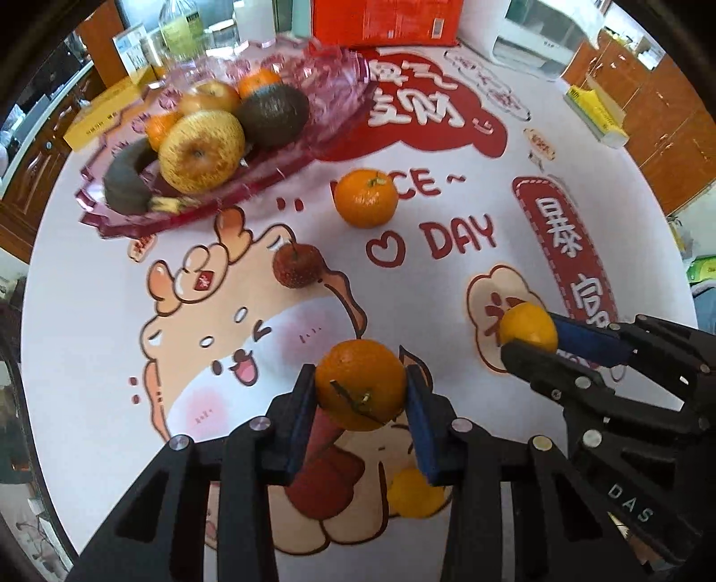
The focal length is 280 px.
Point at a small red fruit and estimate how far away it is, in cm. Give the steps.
Location: (297, 264)
Opposite edges: (273, 274), (321, 256)
Apparent size = √((321 − 273)² + (274 − 256)²) = 51 px
Actual size ≈ 3.3 cm
Distance from the camera = focal length × actual size / apparent size = 280 × 3.3 / 51 = 18.1 cm
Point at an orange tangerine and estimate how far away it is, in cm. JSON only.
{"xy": [358, 366], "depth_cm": 10.7}
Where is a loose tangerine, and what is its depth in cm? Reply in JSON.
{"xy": [366, 197], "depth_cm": 17.3}
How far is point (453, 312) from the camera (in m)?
0.189
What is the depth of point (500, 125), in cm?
26.0
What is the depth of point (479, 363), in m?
0.180
